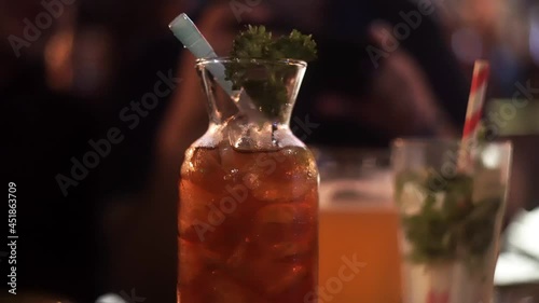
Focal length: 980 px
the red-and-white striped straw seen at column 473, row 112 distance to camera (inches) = 24
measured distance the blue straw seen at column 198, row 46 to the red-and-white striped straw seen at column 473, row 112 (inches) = 7
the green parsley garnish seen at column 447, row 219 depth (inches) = 24
